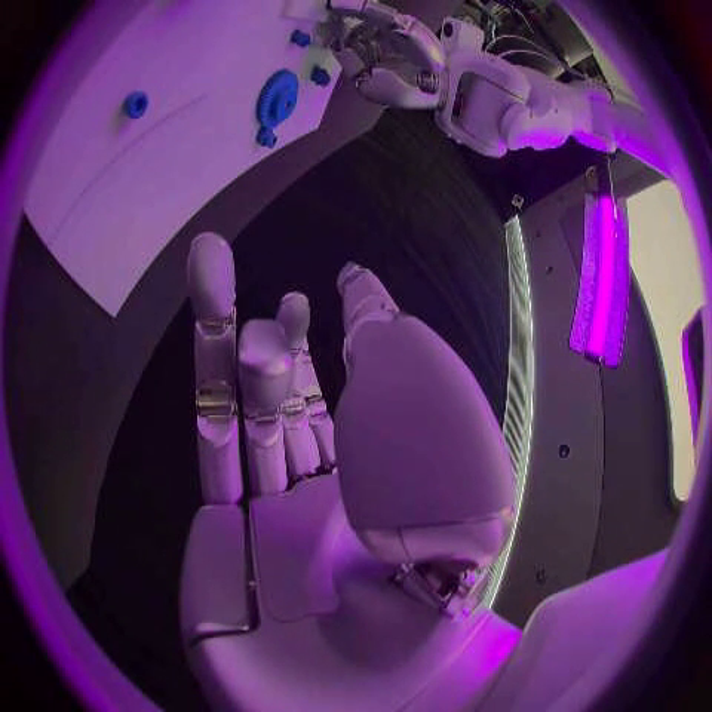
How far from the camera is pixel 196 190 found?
0.145 m
